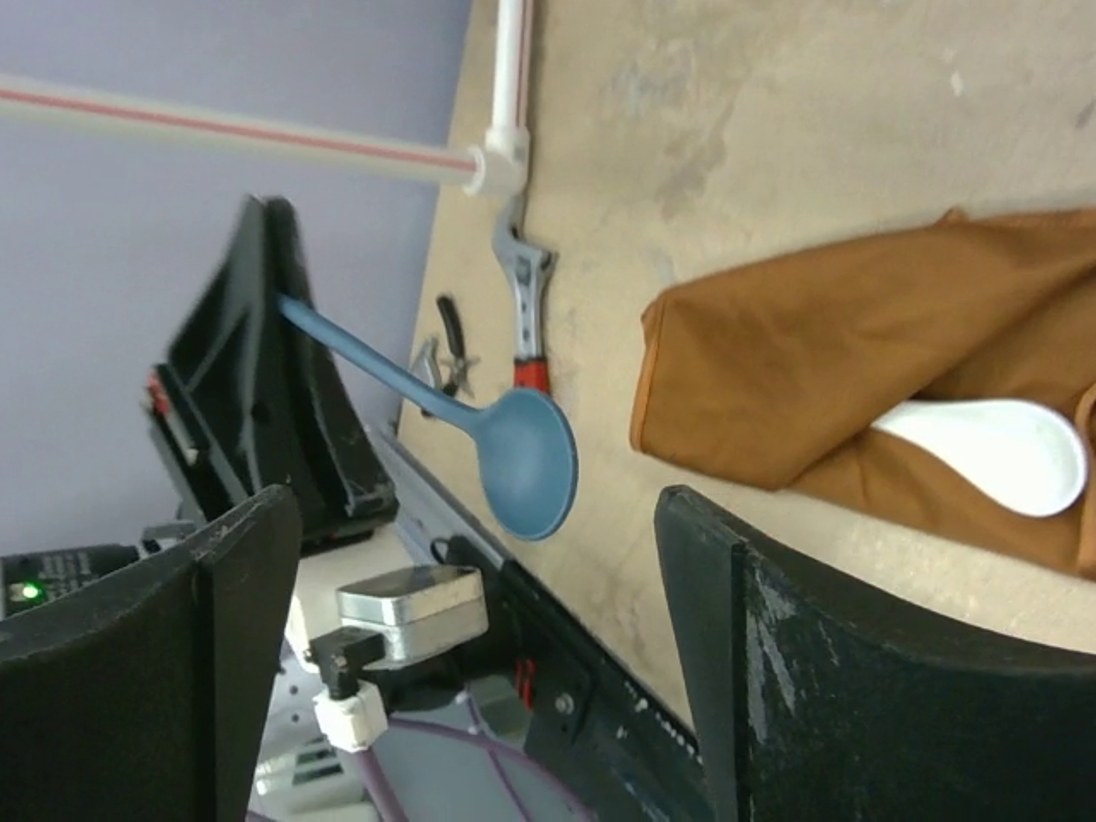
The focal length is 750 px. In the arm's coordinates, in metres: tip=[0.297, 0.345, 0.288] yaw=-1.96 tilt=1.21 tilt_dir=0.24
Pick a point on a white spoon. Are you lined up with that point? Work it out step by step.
White spoon: at (1007, 444)
Going straight down, the gripper lands at: (1031, 445)
Gap right in the image ≈ -0.009 m
Gap up in the image ≈ 0.000 m
Image right, in the arm's axes = (cos(yaw), sin(yaw)) = (cos(-1.96), sin(-1.96)) = (-0.379, -0.925)
Image up, in the arm's axes = (-sin(yaw), cos(yaw)) = (0.925, -0.379)
Move = gap right × image right + gap up × image up = -0.009 × (-0.379, -0.925) + 0.000 × (0.925, -0.379) = (0.003, 0.008) m
Goal = tip + move = (0.297, 0.345) + (0.003, 0.008) = (0.300, 0.353) m
Length of the move = √(0.003² + 0.008²) = 0.009 m
Lined up (within 0.02 m)? 0.009 < 0.02, so yes
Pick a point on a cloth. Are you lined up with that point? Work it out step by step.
Cloth: at (1028, 307)
Going straight down, the gripper lands at: (1031, 445)
Gap right in the image ≈ 0.002 m
Gap up in the image ≈ 0.053 m
Image right, in the arm's axes = (cos(yaw), sin(yaw)) = (cos(-1.96), sin(-1.96)) = (-0.379, -0.925)
Image up, in the arm's axes = (-sin(yaw), cos(yaw)) = (0.925, -0.379)
Move = gap right × image right + gap up × image up = 0.002 × (-0.379, -0.925) + 0.053 × (0.925, -0.379) = (0.048, -0.022) m
Goal = tip + move = (0.297, 0.345) + (0.048, -0.022) = (0.345, 0.323) m
Length of the move = √(0.048² + (-0.022)²) = 0.053 m
Lined up (within 0.02 m)? 0.053 ≥ 0.02, so no
